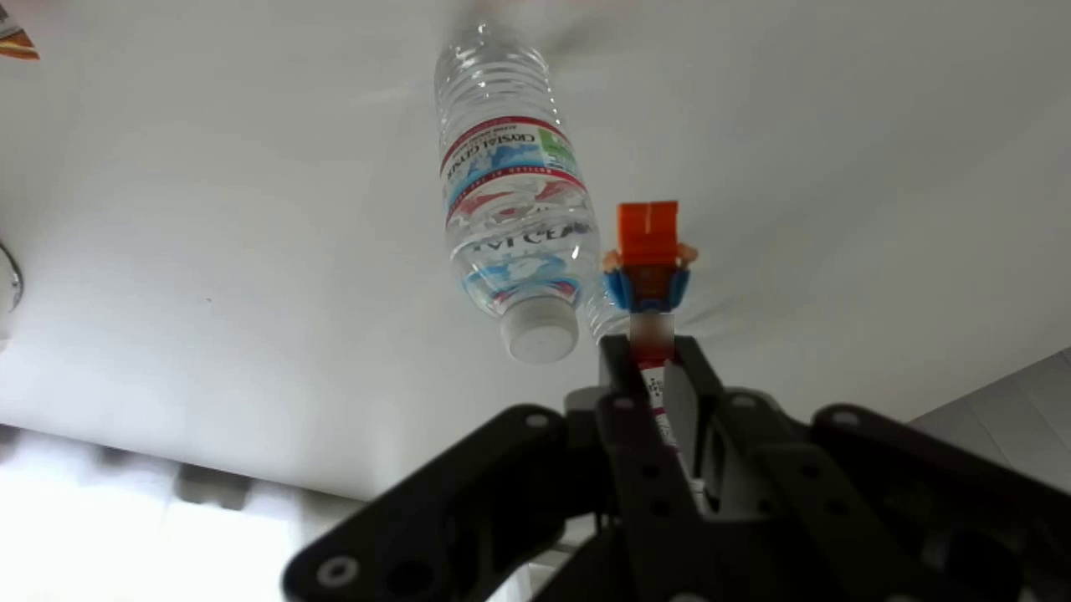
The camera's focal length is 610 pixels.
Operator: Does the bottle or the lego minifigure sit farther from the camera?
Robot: The bottle.
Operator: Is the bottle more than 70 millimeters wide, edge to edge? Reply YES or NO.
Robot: NO.
